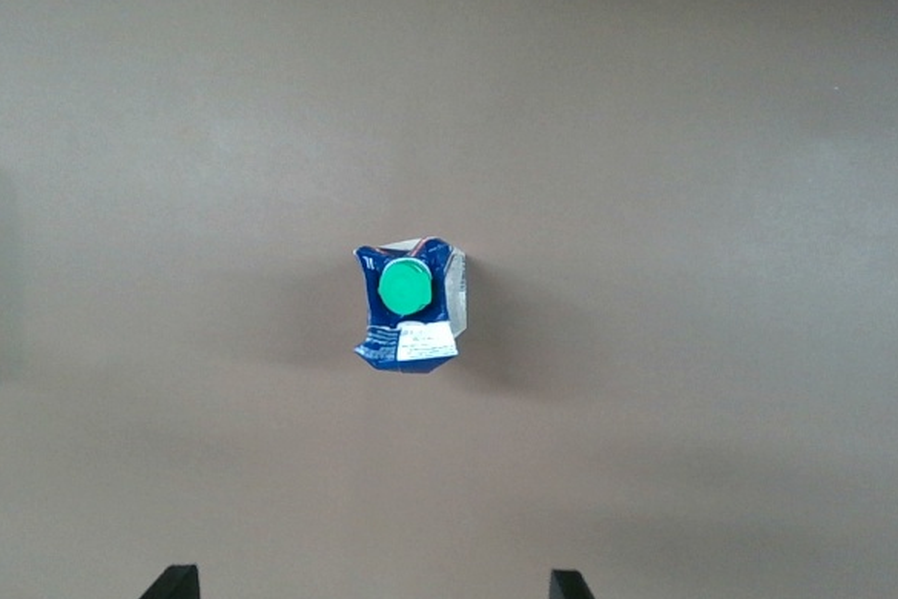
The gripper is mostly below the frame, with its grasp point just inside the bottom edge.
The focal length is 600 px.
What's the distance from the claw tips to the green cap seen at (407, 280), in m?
0.218 meters in a straight line.
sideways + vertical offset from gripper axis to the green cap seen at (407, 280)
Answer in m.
You'd move 0.005 meters to the right and 0.089 meters up.
